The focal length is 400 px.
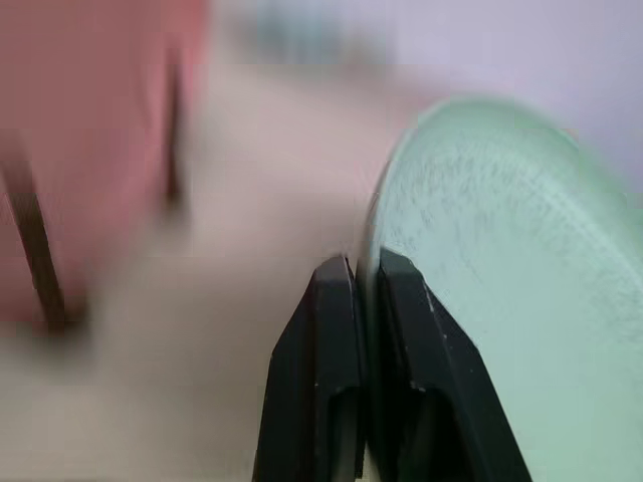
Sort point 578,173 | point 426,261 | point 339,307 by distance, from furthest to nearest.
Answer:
1. point 578,173
2. point 426,261
3. point 339,307

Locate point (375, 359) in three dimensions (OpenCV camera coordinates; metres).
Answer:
(0.011, 0.022, 0.072)

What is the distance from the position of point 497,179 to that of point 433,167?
42mm

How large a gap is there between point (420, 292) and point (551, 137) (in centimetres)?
15.3

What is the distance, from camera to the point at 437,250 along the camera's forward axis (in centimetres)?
13.4

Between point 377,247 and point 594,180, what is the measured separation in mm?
168

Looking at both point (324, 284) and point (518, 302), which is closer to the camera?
point (324, 284)

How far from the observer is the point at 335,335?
0.216ft

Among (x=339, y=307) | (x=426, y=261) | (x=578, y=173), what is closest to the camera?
(x=339, y=307)

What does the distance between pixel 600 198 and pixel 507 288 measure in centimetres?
8.9

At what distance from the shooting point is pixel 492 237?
0.157m

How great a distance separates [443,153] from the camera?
0.148 metres

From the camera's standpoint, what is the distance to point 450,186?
149 mm

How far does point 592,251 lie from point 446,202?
0.336 feet

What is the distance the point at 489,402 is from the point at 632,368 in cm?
16.4

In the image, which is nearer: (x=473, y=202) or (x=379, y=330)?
(x=379, y=330)

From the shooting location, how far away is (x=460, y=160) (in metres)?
0.154

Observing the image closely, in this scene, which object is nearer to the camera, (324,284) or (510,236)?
(324,284)

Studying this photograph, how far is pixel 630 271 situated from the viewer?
7.62 inches

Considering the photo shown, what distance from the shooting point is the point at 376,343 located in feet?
0.240

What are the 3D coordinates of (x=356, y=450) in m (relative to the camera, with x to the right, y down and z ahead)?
(0.006, 0.034, 0.063)

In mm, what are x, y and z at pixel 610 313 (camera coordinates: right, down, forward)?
(139, 35, 185)

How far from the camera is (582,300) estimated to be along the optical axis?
0.592 ft
